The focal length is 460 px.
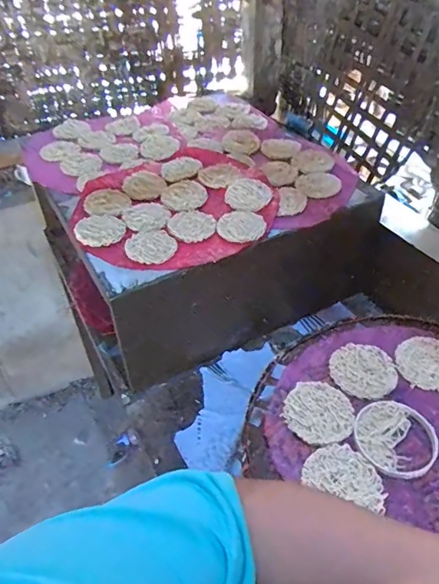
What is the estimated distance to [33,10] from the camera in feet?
3.65

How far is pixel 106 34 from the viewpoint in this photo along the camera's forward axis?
3.931 ft

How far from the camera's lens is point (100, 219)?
2.499 feet

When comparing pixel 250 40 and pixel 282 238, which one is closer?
pixel 282 238

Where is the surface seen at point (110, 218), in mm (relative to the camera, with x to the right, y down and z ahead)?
(-182, -123, 766)

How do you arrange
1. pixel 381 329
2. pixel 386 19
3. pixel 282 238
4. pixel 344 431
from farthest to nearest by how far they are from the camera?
pixel 386 19 > pixel 282 238 > pixel 381 329 > pixel 344 431

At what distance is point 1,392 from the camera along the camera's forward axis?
1.57 meters

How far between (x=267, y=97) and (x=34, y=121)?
684mm

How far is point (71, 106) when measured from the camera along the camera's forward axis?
1266mm

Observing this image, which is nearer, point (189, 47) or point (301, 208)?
point (301, 208)

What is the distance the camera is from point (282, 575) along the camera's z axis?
1.051ft

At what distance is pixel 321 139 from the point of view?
120.7 centimetres

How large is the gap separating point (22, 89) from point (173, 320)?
788 mm

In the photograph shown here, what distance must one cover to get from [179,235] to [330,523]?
518 mm

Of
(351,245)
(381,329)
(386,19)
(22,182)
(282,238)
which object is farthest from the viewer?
(22,182)

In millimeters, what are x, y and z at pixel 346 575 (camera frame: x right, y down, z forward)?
(86, 192, 312)

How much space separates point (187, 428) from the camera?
0.76m

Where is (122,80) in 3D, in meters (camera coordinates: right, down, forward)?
(-0.268, -0.586, 1.273)

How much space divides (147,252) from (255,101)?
3.027 ft

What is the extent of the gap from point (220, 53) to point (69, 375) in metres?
1.18

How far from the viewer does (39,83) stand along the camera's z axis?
1.17 m

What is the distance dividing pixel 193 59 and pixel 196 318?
864 mm

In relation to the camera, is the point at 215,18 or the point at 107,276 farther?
the point at 215,18
